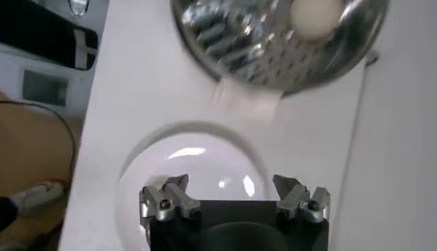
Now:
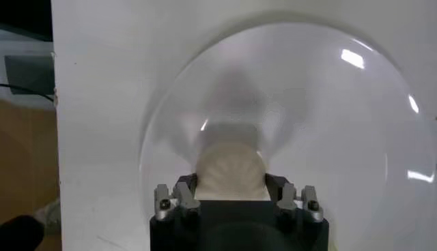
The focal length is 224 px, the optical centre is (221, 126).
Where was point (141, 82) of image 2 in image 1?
[129, 140]
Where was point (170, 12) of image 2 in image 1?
[151, 107]
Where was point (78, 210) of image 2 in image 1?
[79, 202]
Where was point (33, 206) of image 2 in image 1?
[12, 190]
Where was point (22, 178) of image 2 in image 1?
[8, 164]
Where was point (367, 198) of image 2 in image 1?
hidden
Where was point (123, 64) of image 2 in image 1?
[121, 129]
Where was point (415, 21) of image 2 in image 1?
[276, 133]
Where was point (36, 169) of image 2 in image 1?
[23, 159]
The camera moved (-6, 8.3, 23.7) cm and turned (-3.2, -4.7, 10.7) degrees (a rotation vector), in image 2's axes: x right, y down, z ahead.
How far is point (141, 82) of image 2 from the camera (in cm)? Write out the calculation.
Match in image 1: (129, 140)
Lens distortion: small
Corrected for the turn = (129, 140) rotated by (3.2, 4.7, -10.7) degrees = (153, 142)
Shift in y = 142 − 82 = 60 px
Pixels from centre = 142 − 126 = 16 px
Depth = (focal length × move down − pixels from centre × move ahead) ÷ shift = (224 × 8.3 − 16 × 23.7) ÷ 60 = (1859.2 − 379.2) ÷ 60 = 1480 ÷ 60 = 24.7 cm
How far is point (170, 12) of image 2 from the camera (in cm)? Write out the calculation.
Match in image 1: (151, 107)
Lens distortion: small
Corrected for the turn = (151, 107) rotated by (3.2, 4.7, -10.7) degrees = (167, 106)
Shift in y = 106 − 12 = 94 px
Pixels from centre = 106 − 126 = -20 px
Depth = (focal length × move down − pixels from centre × move ahead) ÷ shift = (224 × 8.3 − (-20) × 23.7) ÷ 94 = (1859.2 − (-474)) ÷ 94 = 2333.2 ÷ 94 = 24.8 cm
